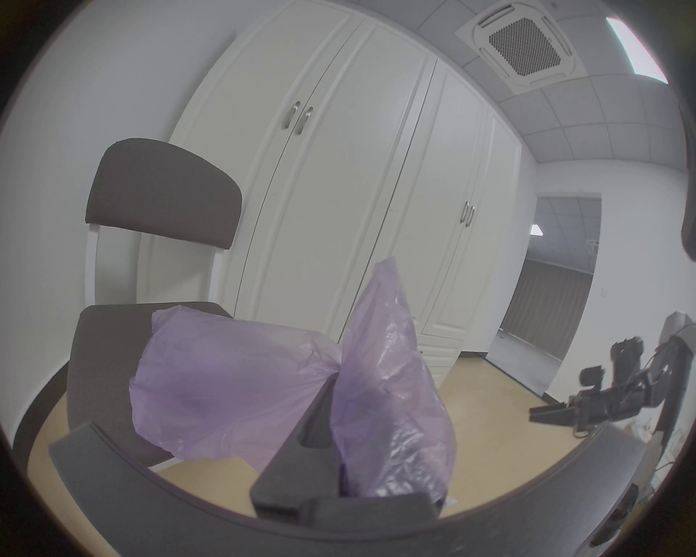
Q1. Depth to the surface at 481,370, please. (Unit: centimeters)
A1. Around 170.1 cm

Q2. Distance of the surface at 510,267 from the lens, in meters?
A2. Around 1.844 m

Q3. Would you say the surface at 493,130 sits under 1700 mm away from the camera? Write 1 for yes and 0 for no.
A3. 1

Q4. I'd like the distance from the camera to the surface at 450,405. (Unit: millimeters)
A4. Around 1000 mm

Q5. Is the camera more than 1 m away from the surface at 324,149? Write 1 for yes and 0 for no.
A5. 0

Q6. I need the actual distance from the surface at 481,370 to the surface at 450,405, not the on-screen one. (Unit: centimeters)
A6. Around 109.7 cm

